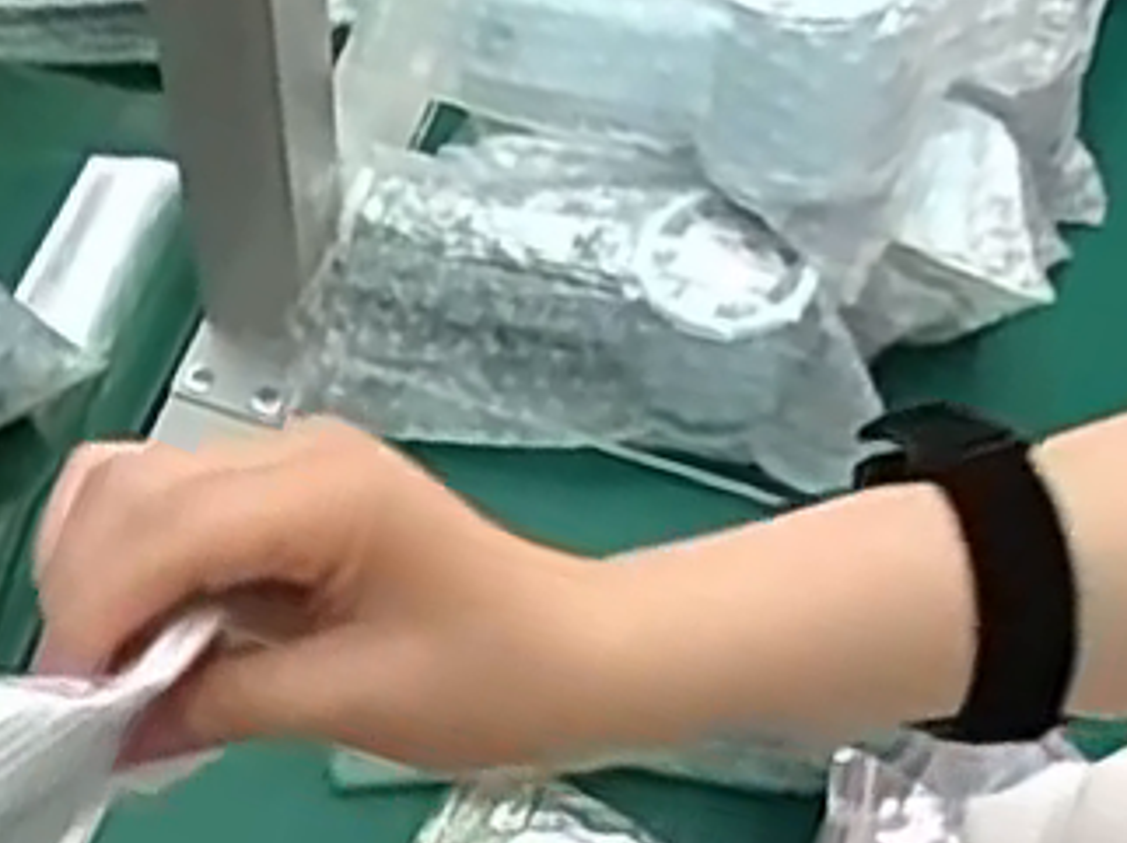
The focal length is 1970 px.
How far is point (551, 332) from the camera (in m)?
0.604
